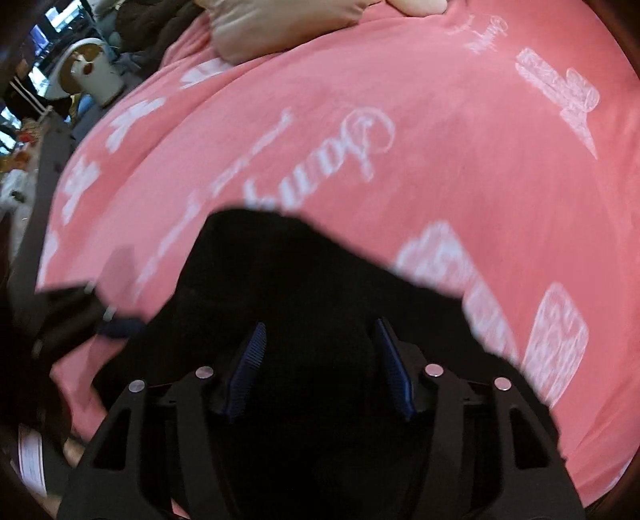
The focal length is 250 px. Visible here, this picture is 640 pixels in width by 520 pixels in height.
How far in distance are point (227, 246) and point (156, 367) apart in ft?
0.297

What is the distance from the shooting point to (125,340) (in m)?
0.130

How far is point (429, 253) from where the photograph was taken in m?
0.141

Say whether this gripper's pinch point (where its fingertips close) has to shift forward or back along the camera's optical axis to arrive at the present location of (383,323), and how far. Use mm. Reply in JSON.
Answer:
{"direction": "back", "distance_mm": 21}

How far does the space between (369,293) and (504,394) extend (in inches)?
3.45

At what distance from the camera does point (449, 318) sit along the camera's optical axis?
0.419 feet

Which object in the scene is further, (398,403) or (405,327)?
(405,327)

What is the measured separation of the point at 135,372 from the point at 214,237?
4.38 inches

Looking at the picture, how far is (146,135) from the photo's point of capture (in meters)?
0.245

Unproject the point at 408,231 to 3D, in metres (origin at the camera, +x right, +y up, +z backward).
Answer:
(0.056, 0.018, -0.146)

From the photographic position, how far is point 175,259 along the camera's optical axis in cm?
16.0

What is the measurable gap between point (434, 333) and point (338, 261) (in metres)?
0.069

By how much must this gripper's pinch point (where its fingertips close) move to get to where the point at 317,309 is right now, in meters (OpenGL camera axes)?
(-0.001, 0.011, 0.004)

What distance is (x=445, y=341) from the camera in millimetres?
121

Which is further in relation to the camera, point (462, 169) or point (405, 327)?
point (462, 169)

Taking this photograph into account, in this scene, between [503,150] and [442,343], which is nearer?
[442,343]

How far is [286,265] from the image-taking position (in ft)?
0.443

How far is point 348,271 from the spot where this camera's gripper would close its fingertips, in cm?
3.5

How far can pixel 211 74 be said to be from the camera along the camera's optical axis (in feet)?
0.902

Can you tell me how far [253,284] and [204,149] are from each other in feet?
0.481

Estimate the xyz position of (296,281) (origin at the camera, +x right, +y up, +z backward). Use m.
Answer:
(-0.012, -0.012, -0.132)

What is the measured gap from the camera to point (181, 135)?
0.713 ft

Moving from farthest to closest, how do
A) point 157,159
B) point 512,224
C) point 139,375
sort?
point 157,159 → point 512,224 → point 139,375

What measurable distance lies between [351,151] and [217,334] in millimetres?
150

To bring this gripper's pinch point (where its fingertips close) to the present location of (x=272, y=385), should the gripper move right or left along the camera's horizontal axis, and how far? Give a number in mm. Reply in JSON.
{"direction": "left", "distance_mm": 23}

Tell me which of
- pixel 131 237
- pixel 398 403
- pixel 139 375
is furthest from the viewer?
pixel 131 237

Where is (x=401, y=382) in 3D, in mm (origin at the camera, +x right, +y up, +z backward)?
(29, -43, -75)
